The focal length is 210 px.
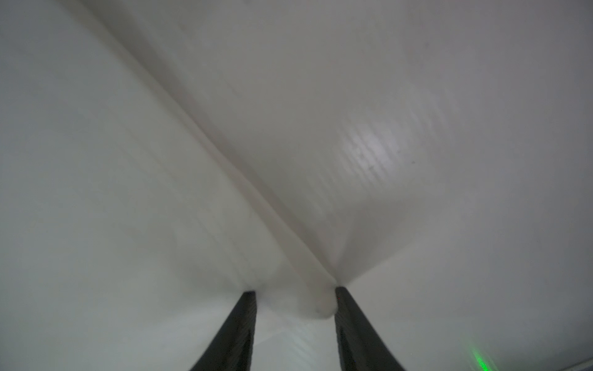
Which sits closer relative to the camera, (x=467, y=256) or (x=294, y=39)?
(x=294, y=39)

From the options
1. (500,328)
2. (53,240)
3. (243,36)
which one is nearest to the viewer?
(243,36)

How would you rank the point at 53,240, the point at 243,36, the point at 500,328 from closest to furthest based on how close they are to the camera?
the point at 243,36 < the point at 53,240 < the point at 500,328

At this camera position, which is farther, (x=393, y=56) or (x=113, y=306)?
(x=113, y=306)

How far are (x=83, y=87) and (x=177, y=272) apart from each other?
2.77 inches

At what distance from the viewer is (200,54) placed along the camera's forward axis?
6.1 cm

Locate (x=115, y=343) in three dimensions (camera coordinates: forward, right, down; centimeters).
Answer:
(10.9, -9.5, 7.7)

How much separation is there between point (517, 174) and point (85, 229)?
0.17 m

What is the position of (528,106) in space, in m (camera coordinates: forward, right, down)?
(0.072, 0.080, -0.025)

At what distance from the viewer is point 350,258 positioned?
9.8cm

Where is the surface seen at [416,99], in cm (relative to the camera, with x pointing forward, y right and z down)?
(7.0, 4.0, -2.7)

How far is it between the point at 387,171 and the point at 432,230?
37 mm

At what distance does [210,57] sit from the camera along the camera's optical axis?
0.06 meters

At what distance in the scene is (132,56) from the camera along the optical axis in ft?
0.20

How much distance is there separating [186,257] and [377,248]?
0.08 m

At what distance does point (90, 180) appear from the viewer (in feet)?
0.24

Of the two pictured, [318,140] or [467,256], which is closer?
[318,140]

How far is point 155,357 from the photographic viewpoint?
116 mm

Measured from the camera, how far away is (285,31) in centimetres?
6.1

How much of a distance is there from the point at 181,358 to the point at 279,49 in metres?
0.15

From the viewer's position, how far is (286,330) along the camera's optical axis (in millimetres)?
110

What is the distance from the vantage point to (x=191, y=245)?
8.4 centimetres

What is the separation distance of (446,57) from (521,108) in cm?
3.4
